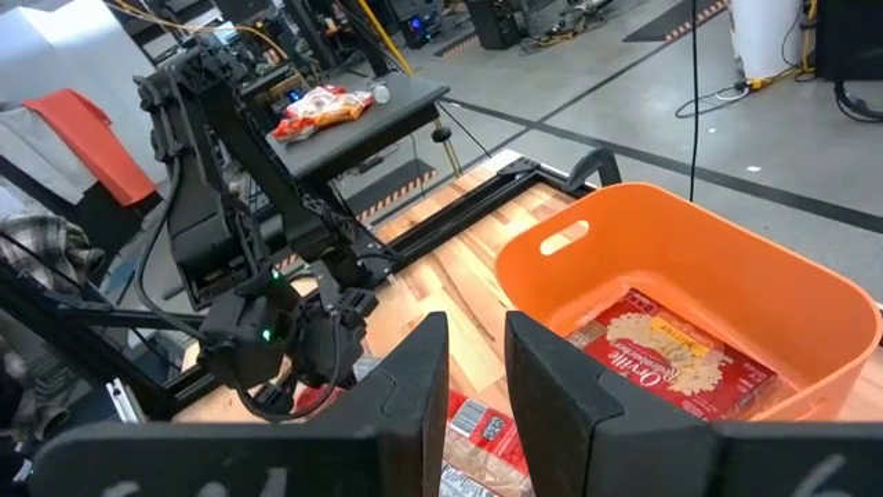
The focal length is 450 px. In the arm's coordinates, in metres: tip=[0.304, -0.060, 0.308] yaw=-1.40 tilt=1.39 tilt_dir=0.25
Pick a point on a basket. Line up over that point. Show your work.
Basket: at (632, 239)
Spot straight below the gripper: below the picture
Gap right in the picture ≈ 0.113 m
Gap up in the picture ≈ 0.345 m
Picture right, in the arm's axes = (cos(yaw), sin(yaw)) = (cos(-1.40), sin(-1.40)) = (0.170, -0.985)
Picture up, in the arm's axes = (-sin(yaw), cos(yaw)) = (0.985, 0.170)
Move = gap right · picture right + gap up · picture up = 0.113 · (0.170, -0.985) + 0.345 · (0.985, 0.170) = (0.359, -0.053) m
Target = tip + move = (0.304, -0.060) + (0.359, -0.053) = (0.663, -0.113) m
Distance to move = √(0.359² + (-0.053)²) = 0.363 m
Lined up before the move (within 0.02 m)? 0.363 ≥ 0.02, so no
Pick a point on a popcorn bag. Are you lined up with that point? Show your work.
Popcorn bag: at (639, 338)
Spot straight below the gripper: below the picture
Gap right in the picture ≈ 0.075 m
Gap up in the picture ≈ 0.246 m
Picture right, in the arm's axes = (cos(yaw), sin(yaw)) = (cos(-1.40), sin(-1.40)) = (0.170, -0.985)
Picture up, in the arm's axes = (-sin(yaw), cos(yaw)) = (0.985, 0.170)
Move = gap right · picture right + gap up · picture up = 0.075 · (0.170, -0.985) + 0.246 · (0.985, 0.170) = (0.255, -0.032) m
Target = tip + move = (0.304, -0.060) + (0.255, -0.032) = (0.559, -0.092) m
Distance to move = √(0.255² + (-0.032)²) = 0.257 m
Lined up (within 0.02 m)? 0.257 ≥ 0.02, so no
